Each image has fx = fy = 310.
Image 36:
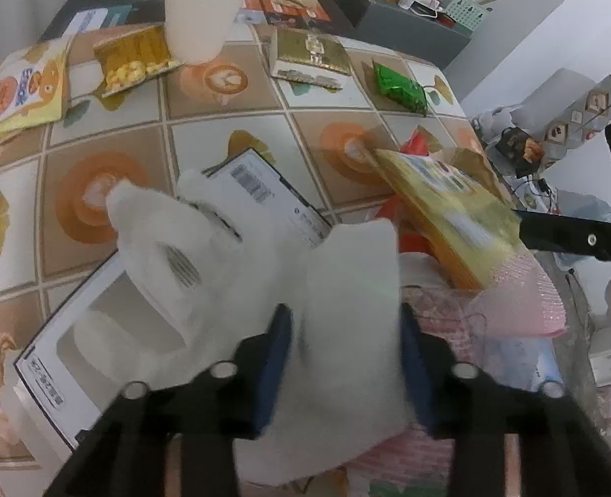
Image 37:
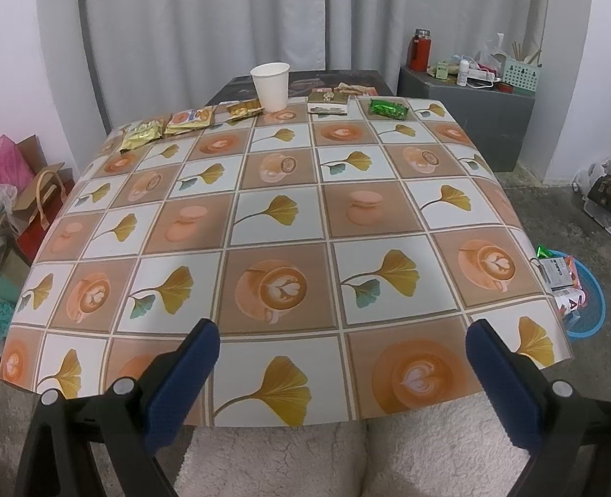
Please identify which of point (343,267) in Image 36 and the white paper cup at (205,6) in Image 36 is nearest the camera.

point (343,267) in Image 36

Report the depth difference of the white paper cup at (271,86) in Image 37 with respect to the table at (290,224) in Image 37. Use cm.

18.9

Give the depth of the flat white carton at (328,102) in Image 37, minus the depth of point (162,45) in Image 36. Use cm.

31.3

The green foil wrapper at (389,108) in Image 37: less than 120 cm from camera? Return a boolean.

true

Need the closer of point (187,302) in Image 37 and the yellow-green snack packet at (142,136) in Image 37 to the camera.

point (187,302) in Image 37

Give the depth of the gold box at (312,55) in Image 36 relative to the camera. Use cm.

24.0

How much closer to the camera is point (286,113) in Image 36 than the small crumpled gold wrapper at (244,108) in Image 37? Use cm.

29.6

